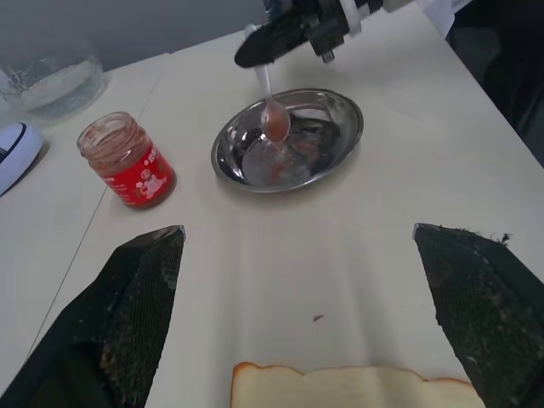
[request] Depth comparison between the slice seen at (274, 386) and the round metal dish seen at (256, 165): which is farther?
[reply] the round metal dish
